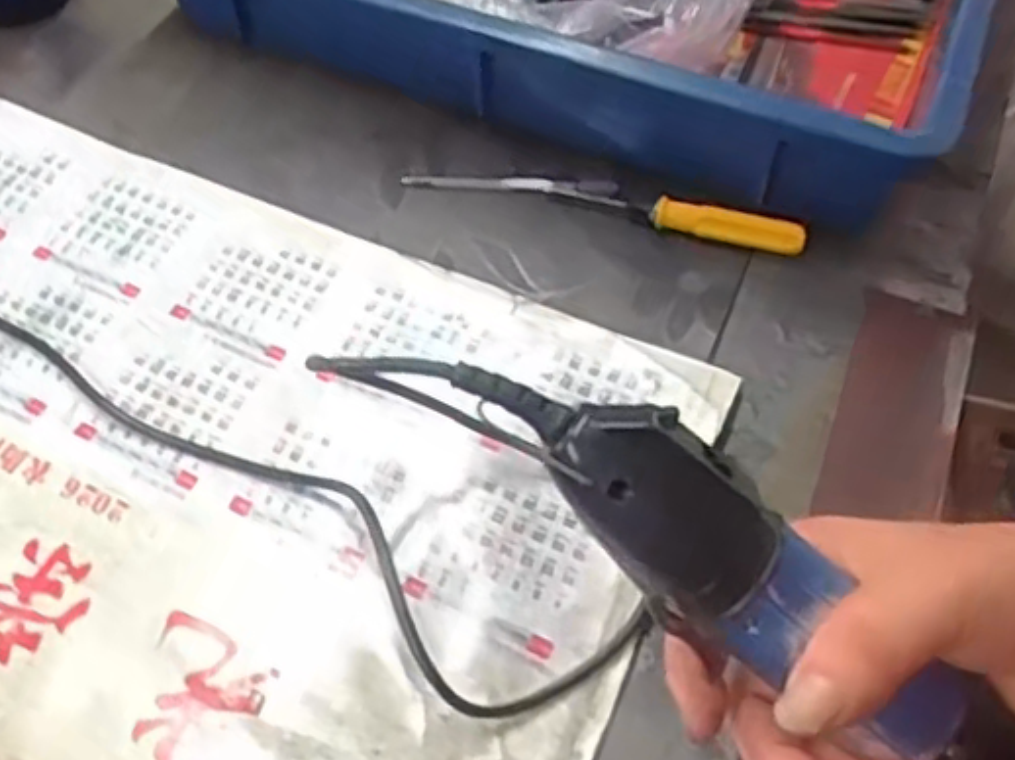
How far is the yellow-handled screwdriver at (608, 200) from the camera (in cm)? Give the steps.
Edge pixels: (401, 177), (804, 251)
Actual size parallel to the image plane: about 20.0 cm
Size in pixels = sqrt((804 - 401)^2 + (251 - 177)^2) = 410 px
Focal length: about 1090 px
Distance from the camera = focal length * actual size / size in pixels = 1090 * 20.0 / 410 = 53.2 cm
